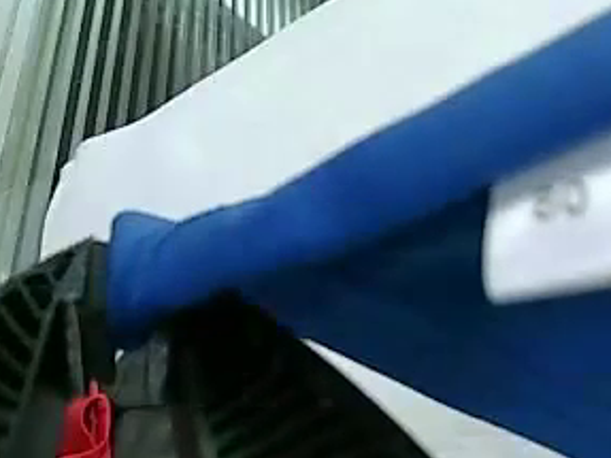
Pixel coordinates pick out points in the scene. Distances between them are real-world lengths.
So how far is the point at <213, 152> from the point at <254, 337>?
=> 54.0 cm
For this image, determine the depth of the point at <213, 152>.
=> 64.6 cm
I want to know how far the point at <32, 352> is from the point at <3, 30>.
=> 86.6 cm
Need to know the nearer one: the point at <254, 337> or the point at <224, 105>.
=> The point at <254, 337>
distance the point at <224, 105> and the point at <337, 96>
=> 10.8 cm
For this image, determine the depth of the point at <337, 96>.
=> 58.7 cm
